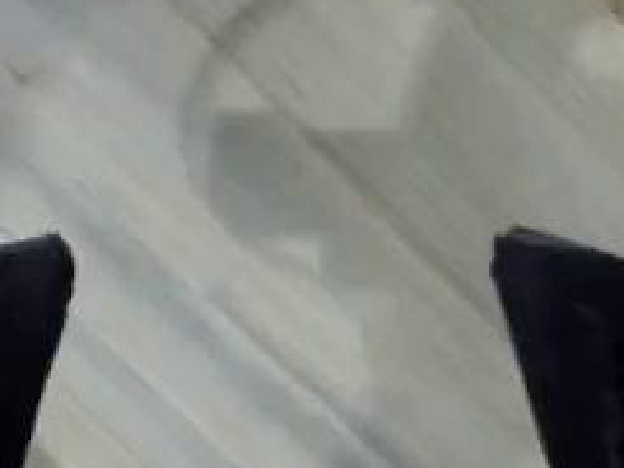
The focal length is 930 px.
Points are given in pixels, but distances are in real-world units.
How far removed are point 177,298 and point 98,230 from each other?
0.167 feet

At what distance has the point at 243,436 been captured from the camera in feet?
1.568

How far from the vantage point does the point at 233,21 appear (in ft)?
1.353

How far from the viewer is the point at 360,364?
1.519 ft

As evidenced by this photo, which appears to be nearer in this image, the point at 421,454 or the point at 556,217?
the point at 556,217

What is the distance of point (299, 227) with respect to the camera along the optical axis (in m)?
0.442

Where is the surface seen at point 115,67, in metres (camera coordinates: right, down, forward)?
(-0.090, -0.077, 0.421)

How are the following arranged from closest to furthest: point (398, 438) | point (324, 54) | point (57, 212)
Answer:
point (324, 54), point (57, 212), point (398, 438)

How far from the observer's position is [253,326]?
0.459 meters

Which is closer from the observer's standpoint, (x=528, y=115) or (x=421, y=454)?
(x=528, y=115)

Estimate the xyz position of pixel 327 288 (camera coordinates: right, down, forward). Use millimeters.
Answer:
(7, 26, 451)

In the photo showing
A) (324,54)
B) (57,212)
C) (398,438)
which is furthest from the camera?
(398,438)

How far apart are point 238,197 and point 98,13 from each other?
10.6cm

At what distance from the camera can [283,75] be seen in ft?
1.375

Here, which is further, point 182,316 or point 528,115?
point 182,316

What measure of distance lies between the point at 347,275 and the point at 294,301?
0.029 metres

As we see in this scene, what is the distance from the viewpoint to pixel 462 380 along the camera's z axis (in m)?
0.463

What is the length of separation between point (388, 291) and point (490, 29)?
0.431 feet

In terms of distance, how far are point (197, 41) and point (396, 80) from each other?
0.091 m

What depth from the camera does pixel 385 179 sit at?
1.420ft

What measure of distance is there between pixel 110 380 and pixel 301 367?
0.097 metres

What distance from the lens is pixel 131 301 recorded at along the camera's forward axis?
45.7cm

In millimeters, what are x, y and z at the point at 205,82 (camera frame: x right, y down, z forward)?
(-49, -69, 421)
